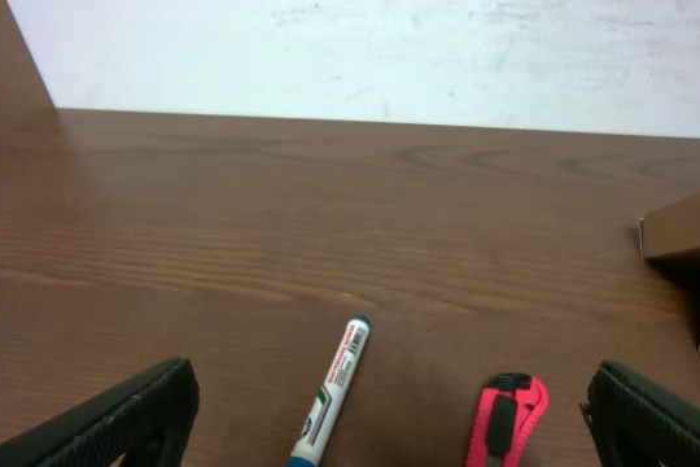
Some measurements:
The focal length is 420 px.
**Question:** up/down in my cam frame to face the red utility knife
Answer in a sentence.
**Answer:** Head down to aim at the red utility knife.

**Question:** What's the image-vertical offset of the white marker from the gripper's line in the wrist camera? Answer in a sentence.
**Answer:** Move 12.1 centimeters down.

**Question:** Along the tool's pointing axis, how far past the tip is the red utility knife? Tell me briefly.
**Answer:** 10.7 centimeters along the approach axis.

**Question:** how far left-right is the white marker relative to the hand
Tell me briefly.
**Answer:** 4.0 centimeters left, approximately.

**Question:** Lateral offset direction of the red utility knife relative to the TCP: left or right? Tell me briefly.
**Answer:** Right, I think.

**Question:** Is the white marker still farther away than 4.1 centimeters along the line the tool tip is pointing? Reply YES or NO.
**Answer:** YES

